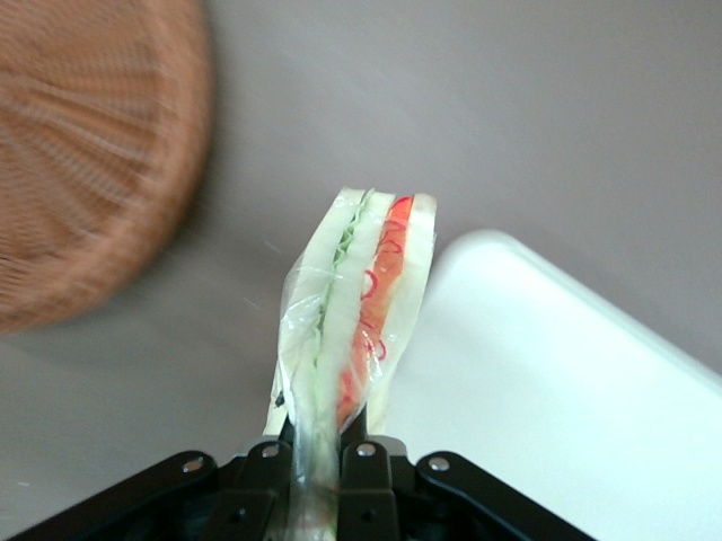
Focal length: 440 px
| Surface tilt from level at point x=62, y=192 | 3 deg |
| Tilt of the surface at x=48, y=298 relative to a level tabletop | 53 deg |
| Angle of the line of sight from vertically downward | 12 deg |
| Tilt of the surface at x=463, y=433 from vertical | 90 deg |
